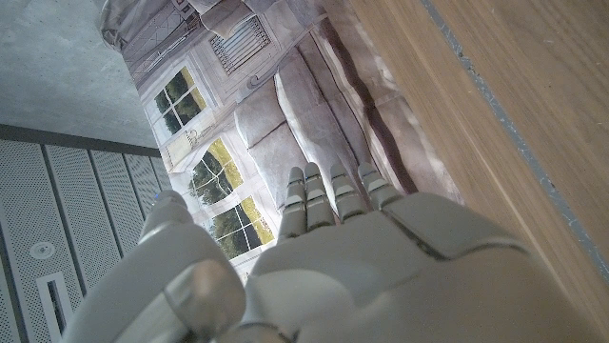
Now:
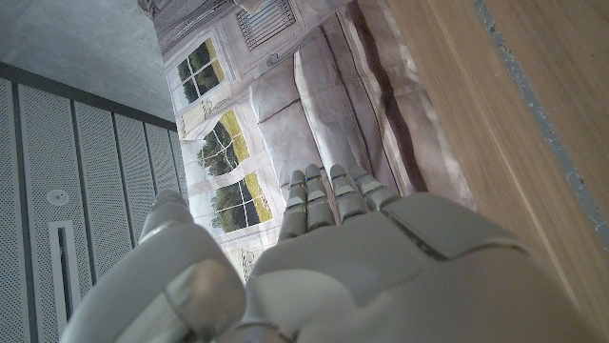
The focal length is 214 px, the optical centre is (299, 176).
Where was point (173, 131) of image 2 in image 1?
[156, 157]
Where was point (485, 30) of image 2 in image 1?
[454, 54]
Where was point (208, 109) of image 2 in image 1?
[194, 138]
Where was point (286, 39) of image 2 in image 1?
[264, 60]
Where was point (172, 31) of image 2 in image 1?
[144, 63]
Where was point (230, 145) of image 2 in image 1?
[222, 172]
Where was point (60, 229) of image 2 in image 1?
[50, 283]
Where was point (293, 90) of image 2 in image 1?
[278, 112]
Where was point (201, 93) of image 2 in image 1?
[183, 123]
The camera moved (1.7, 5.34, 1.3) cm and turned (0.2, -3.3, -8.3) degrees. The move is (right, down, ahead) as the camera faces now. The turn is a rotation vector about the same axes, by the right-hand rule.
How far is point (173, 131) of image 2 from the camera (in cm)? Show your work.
In image 1: (156, 157)
Lens distortion: small
With the camera's turn undone = (156, 157) rotated by (-0.2, 3.3, 8.3) degrees = (177, 140)
Disparity in y = 140 - 131 = 9 px, too small to triangulate
Depth by eye ≈ 181.1 cm
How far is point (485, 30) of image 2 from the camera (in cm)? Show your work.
In image 1: (454, 54)
Lens distortion: small, but non-square pixels can throw off triangulation
Depth by eye ≈ 29.4 cm
